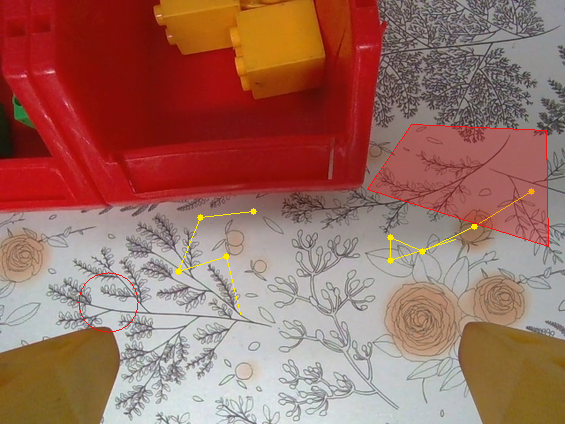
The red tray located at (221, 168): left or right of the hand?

left

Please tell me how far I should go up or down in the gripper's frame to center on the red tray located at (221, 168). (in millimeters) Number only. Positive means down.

-25

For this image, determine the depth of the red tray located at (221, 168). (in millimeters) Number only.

152

